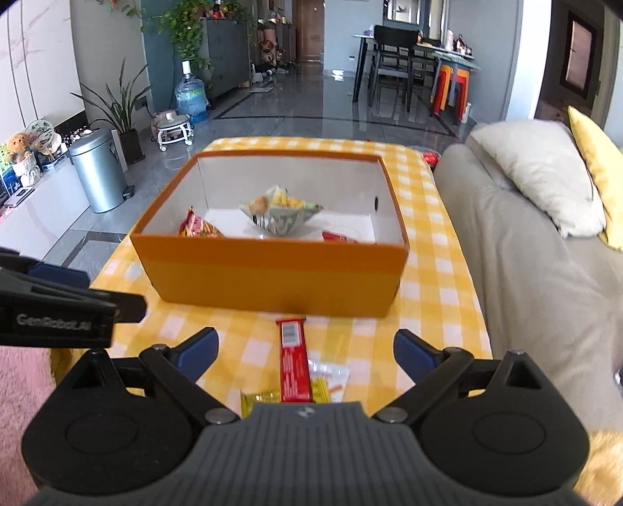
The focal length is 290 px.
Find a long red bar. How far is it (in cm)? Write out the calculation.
Location: (294, 362)
Edge pixels: (279, 362), (307, 359)
Size in the image = sqrt((307 - 279)**2 + (362 - 359)**2) = 28 px
Physical size ~ 2.7 cm
Distance = focal length * physical size / size in the image = 290 * 2.7 / 28 = 28.0 cm
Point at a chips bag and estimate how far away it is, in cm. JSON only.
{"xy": [280, 212], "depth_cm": 37.4}
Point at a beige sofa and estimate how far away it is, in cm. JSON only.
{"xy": [526, 253], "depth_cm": 45.7}
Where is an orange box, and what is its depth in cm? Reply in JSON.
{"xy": [273, 280], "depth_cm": 30.2}
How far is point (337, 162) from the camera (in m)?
0.42
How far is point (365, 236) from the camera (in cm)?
44.8
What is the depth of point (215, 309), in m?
0.35
